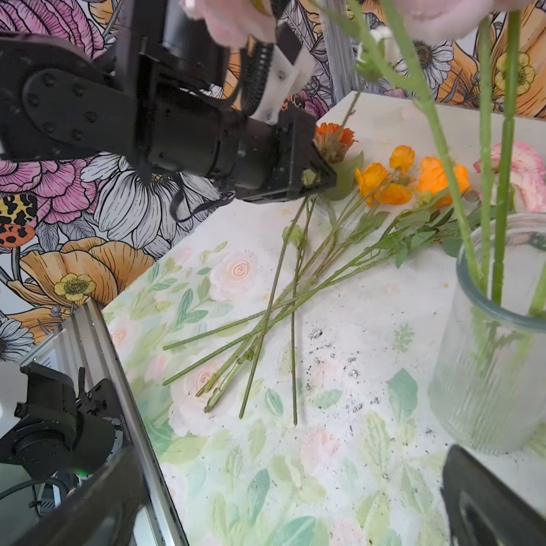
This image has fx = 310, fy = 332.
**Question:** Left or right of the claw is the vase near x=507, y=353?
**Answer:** Measured against the claw, the vase near x=507, y=353 lies right.

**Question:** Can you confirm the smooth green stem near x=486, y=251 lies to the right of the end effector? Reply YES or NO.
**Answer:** YES

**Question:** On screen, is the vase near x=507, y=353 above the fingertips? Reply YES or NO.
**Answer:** YES.

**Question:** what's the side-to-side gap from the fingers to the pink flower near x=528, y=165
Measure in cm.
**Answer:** Seen from the wrist camera, the pink flower near x=528, y=165 is offset from the fingertips by 29.2 centimeters to the right.

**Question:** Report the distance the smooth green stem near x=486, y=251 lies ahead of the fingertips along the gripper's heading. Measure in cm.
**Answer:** Looking down the gripper's axis, the fingertips are behind the smooth green stem near x=486, y=251 by 9.0 centimeters.

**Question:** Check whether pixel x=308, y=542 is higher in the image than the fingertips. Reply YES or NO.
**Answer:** NO.

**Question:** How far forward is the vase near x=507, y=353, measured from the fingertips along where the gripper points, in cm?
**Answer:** Projected onto the approach axis, the distance from the fingertips to the vase near x=507, y=353 comes to 6.7 centimeters.

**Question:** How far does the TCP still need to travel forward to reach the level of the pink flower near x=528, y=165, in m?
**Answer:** Depth-wise, along the approach, the pink flower near x=528, y=165 lies in front of the fingers by 0.327 meters.

